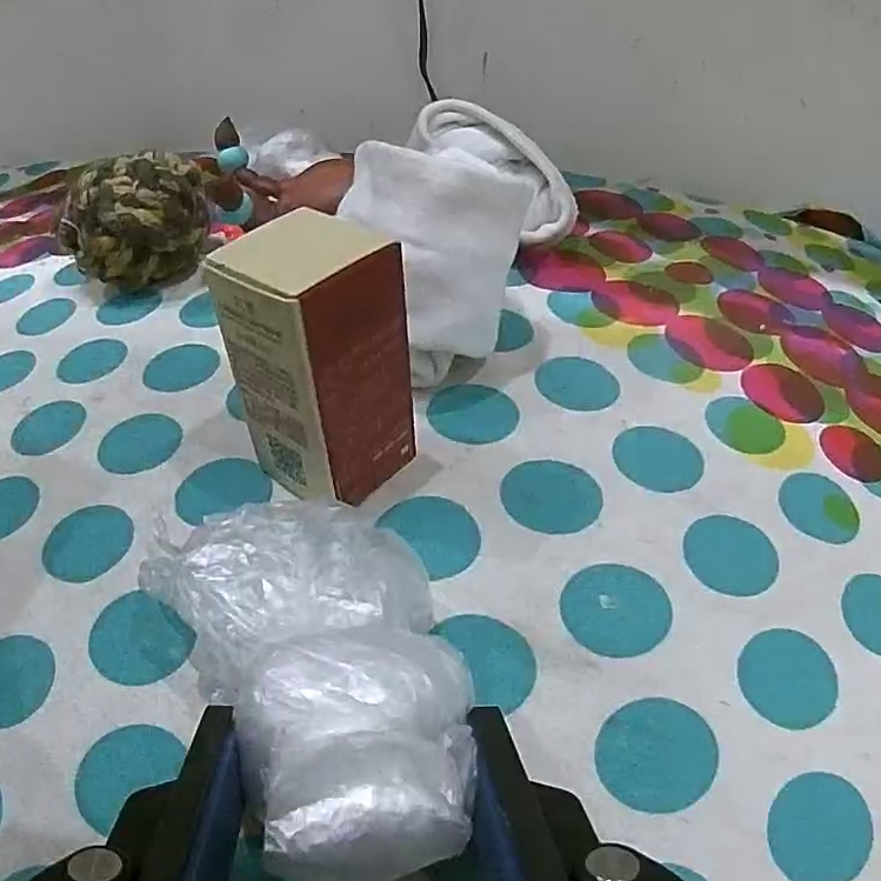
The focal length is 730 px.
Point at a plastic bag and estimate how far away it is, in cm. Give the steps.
Pixel: (305, 608)
Edges: (237, 729), (439, 639)
Size in the image = √((439 − 237)² + (729 − 639)²) = 221 px
True size ≈ 3.4 cm
Depth = focal length × true size ÷ size in the image = 730 × 3.4 ÷ 221 = 11.2 cm
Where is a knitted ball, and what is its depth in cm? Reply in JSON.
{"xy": [134, 215], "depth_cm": 21.4}
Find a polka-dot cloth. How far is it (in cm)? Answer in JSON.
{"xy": [795, 566], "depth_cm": 14.7}
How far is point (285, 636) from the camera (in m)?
0.11
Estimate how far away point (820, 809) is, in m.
0.11
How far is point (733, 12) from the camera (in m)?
0.21
